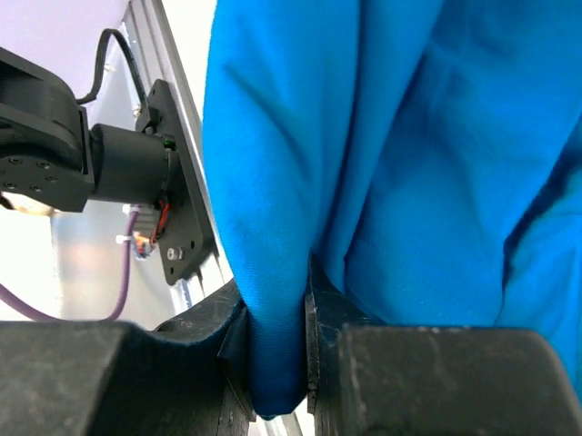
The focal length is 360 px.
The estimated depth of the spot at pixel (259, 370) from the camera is 9.1 cm.
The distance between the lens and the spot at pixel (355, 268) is 15.8 cm.
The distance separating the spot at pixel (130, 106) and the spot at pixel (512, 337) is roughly 48.9 cm.
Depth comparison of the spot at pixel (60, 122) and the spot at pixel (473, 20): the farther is the spot at pixel (60, 122).
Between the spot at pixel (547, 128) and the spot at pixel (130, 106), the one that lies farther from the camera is the spot at pixel (130, 106).
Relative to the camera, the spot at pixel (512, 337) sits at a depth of 3.3 cm.
